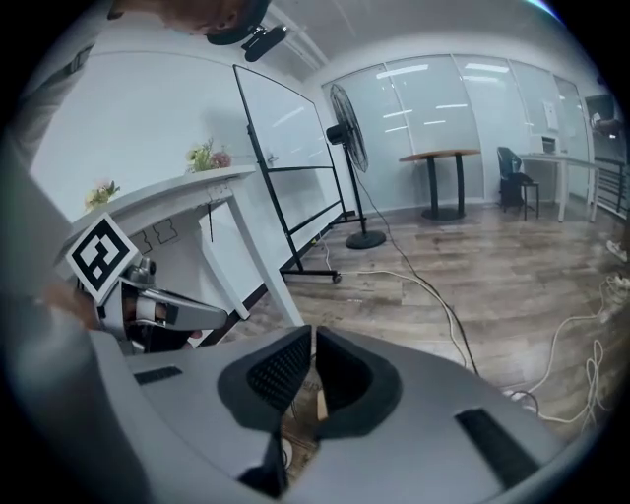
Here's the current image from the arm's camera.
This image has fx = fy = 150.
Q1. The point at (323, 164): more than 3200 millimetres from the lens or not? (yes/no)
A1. No.

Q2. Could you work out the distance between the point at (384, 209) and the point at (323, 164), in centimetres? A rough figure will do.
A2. 140 centimetres.

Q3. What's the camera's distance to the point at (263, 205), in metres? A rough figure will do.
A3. 1.18 metres.

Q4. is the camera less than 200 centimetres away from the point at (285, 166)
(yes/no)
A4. Yes.

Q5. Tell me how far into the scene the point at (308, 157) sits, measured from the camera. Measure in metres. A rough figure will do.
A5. 1.31 metres.

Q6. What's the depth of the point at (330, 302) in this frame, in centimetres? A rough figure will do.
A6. 85 centimetres.

